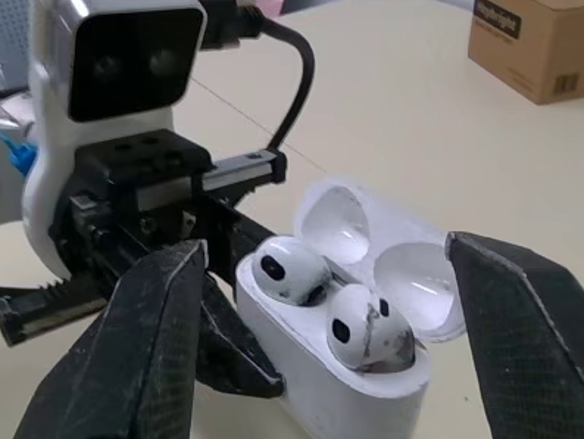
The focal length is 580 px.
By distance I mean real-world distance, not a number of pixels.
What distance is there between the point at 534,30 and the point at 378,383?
0.511m

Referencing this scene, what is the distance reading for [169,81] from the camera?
0.187m

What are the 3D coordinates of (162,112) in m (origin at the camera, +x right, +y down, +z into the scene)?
(-0.047, -0.038, 0.205)

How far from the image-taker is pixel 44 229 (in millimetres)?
211

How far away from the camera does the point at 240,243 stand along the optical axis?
18.6 centimetres

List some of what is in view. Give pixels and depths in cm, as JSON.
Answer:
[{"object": "case", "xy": [346, 380], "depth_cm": 11.4}]

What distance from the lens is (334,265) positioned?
14.0 cm

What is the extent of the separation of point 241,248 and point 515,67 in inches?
19.00

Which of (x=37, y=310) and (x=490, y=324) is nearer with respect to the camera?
(x=490, y=324)

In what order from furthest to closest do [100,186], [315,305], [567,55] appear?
[567,55]
[100,186]
[315,305]

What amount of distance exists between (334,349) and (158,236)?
0.305 ft

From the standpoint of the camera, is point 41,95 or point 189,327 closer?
point 189,327

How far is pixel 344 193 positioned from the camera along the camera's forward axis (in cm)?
17.5

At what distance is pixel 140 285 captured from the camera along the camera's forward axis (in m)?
0.078

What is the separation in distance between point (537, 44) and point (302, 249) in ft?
1.588

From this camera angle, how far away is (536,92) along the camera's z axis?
1.796 ft

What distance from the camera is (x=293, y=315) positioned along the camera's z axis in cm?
12.8

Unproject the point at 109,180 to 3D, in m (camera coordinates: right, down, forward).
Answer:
(-0.056, -0.012, 0.176)
